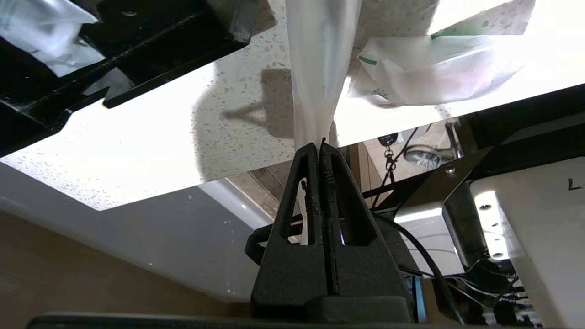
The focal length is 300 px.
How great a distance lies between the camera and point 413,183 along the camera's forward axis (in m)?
0.341

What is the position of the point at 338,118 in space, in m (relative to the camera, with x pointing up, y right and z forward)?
(0.034, 0.033, 0.211)

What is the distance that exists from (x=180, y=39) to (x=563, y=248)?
1.002 feet

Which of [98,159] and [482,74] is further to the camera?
[98,159]

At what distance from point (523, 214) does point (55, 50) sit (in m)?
0.364

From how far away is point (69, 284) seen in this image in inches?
48.97

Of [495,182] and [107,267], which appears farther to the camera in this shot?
[107,267]

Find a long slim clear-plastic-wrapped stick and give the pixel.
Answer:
[319, 69]

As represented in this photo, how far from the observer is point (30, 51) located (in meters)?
0.169

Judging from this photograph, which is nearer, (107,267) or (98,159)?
(98,159)

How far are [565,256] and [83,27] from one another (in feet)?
1.163

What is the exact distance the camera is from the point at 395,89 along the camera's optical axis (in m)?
0.152

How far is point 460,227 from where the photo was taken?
32.5cm

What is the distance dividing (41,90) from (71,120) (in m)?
0.042

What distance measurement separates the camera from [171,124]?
0.744 feet

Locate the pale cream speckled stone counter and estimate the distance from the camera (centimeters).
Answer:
(183, 137), 23.7 centimeters

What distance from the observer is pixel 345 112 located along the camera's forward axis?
206 mm

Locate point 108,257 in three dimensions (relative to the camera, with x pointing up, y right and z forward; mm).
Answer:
(-438, -877, 1397)

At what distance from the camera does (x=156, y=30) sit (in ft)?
0.526
